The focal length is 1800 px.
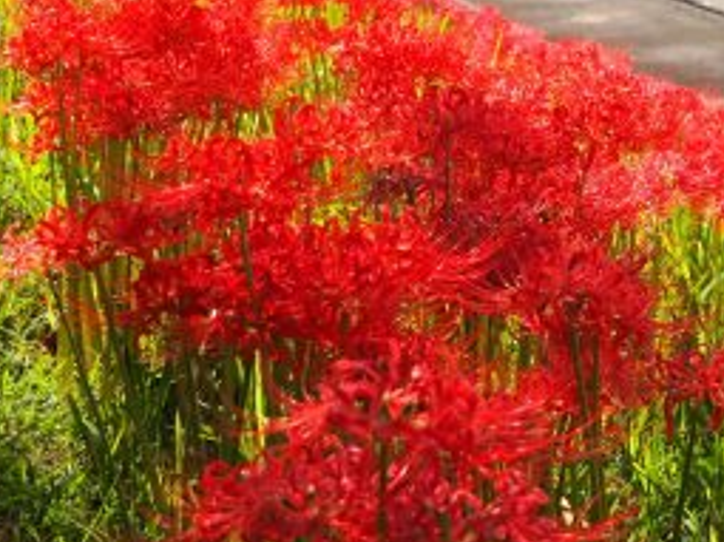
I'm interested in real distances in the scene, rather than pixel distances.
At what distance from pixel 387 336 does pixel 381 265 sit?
9 centimetres

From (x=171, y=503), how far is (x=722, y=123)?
248 cm

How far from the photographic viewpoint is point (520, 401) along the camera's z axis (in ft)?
6.02

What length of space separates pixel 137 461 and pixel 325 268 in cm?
95

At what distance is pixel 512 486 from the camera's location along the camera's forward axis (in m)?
1.71

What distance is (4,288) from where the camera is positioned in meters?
4.03

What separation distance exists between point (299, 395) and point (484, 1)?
19087mm

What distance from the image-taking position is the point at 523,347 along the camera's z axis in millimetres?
2929

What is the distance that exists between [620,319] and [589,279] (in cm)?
11

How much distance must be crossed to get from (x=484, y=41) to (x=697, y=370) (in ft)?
10.8

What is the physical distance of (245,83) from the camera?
3563mm

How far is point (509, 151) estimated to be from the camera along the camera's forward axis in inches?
124

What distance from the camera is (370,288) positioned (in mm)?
2144

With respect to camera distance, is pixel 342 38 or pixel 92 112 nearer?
pixel 92 112

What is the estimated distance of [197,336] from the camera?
2291 millimetres

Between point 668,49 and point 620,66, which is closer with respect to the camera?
point 620,66

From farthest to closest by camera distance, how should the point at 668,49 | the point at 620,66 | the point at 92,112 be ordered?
the point at 668,49 → the point at 620,66 → the point at 92,112

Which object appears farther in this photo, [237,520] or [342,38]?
[342,38]

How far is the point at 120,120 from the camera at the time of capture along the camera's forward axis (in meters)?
3.32

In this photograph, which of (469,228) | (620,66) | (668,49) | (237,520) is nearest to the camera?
(237,520)

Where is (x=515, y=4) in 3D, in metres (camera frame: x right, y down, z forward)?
(1.79, -3.13, 20.92)

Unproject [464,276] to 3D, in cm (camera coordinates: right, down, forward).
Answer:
(13, 1, 221)

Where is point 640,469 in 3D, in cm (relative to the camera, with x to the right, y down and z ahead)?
(48, 35, 310)
